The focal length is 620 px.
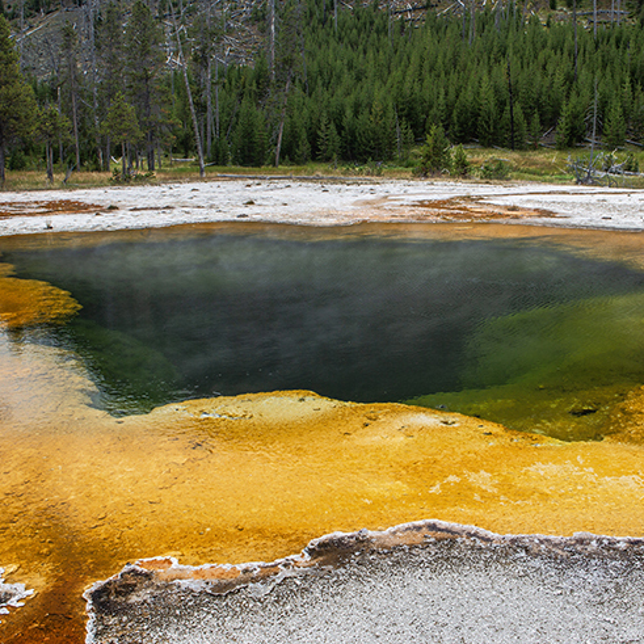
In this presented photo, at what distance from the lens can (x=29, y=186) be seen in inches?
1238

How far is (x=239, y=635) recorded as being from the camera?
3.26 metres

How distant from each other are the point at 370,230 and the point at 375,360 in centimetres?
1047

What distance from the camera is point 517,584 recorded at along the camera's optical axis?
3.63 metres

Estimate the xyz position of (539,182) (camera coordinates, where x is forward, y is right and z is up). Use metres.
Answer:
(32.36, 11.46, 7.33)

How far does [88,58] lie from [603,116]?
51.3 metres

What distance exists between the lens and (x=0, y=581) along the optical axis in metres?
3.77

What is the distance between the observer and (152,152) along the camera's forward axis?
4323 cm

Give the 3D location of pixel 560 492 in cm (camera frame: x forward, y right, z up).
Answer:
(472, 180, -129)

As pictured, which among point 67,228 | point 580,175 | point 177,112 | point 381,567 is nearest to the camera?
point 381,567

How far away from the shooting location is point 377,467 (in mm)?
5178

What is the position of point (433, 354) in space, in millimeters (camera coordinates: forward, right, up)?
(8213, 1480, -432)

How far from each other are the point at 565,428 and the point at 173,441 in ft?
12.3

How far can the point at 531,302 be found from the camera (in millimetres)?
10648

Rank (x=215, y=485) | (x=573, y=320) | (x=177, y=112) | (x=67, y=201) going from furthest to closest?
(x=177, y=112) > (x=67, y=201) > (x=573, y=320) > (x=215, y=485)

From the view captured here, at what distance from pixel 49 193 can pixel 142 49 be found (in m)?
17.6

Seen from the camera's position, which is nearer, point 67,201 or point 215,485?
point 215,485

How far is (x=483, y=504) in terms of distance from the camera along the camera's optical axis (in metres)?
4.58

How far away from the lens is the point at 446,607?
11.3ft

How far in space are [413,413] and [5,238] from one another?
15.1 m

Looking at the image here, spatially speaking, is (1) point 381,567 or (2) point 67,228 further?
(2) point 67,228

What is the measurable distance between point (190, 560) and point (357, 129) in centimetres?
5103

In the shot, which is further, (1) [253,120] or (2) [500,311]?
(1) [253,120]
